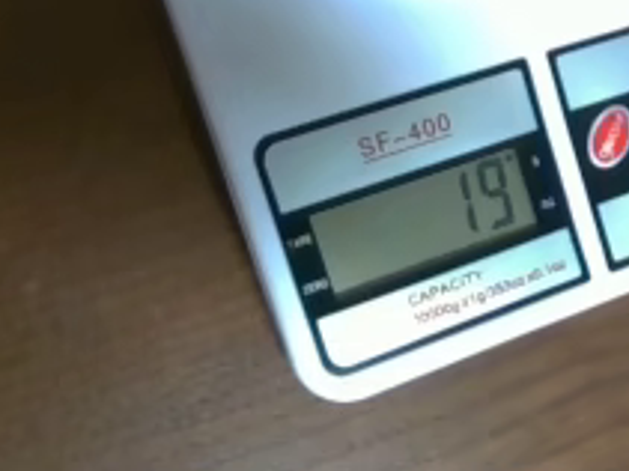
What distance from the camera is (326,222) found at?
0.706ft

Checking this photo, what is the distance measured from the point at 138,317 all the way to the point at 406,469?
2.85 inches

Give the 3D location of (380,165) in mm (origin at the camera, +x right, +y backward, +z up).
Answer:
(15, -217, 16)

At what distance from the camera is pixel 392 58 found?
218 millimetres

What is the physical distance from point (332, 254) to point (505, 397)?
6.0 cm

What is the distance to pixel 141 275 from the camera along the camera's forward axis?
0.23 m

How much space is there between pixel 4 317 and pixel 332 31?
0.312 ft

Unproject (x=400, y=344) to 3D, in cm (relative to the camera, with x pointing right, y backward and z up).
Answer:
(2.0, -21.9, -2.5)

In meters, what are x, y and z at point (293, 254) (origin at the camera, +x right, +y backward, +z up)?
(-0.004, -0.214, -0.004)

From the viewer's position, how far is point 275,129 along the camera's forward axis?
0.21 meters

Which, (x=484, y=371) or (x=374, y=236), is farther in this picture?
(x=484, y=371)

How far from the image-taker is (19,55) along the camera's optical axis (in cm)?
22.8

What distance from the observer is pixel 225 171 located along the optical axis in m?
0.21

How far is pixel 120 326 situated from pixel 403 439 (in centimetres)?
7.1

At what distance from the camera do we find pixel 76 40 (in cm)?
23.0

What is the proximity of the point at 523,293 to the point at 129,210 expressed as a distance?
93 millimetres

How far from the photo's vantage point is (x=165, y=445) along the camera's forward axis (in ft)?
0.74

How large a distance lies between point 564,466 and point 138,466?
0.10m

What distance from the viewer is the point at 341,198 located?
21.6cm
